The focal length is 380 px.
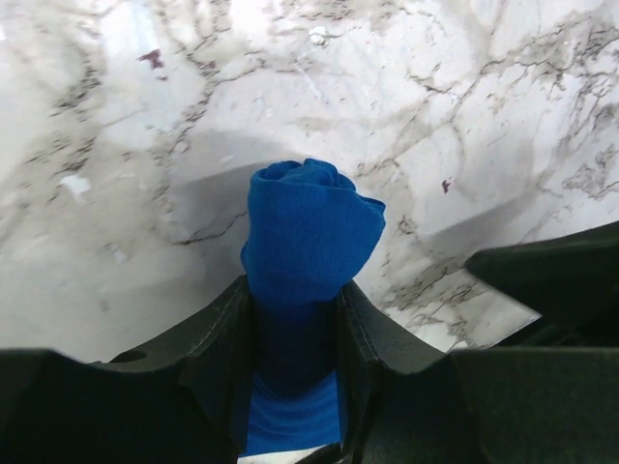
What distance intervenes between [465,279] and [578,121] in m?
0.133

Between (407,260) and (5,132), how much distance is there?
0.584 ft

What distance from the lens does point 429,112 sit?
0.604 feet

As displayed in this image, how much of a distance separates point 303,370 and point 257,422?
0.031m

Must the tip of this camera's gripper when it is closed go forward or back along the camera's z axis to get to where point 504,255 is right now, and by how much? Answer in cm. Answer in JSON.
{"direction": "forward", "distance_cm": 2.5}

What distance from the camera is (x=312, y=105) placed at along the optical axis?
15.2cm

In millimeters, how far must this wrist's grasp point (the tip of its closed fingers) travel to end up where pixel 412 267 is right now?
89

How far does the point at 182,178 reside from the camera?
13.5 centimetres

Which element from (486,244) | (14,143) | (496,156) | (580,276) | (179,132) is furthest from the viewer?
(486,244)

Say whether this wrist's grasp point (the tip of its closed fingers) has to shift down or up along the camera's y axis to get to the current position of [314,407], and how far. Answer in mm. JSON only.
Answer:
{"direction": "down", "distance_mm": 45}

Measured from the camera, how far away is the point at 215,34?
12.6 cm

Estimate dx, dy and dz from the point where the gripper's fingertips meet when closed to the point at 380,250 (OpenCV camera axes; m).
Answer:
(0.042, -0.012, 0.046)

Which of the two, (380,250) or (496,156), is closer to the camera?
(380,250)

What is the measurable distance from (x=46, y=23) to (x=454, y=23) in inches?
6.36

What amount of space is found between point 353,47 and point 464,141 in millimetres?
86

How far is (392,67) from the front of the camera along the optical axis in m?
0.165

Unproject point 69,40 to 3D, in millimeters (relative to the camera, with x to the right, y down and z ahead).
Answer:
(-70, -56, 107)

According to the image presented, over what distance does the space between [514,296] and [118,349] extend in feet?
0.588

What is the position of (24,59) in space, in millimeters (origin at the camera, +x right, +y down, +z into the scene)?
(-80, -49, 104)

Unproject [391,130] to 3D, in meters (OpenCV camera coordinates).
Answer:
(0.036, -0.049, 0.175)

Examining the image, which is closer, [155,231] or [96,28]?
[96,28]

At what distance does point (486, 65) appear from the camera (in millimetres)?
193

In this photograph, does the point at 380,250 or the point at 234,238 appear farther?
the point at 380,250

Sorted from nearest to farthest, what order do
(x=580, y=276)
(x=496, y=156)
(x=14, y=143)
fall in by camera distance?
1. (x=14, y=143)
2. (x=580, y=276)
3. (x=496, y=156)

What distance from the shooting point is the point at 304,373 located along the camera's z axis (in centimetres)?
13.3

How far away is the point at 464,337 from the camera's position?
0.263 meters

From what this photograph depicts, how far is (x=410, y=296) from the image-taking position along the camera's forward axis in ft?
0.719
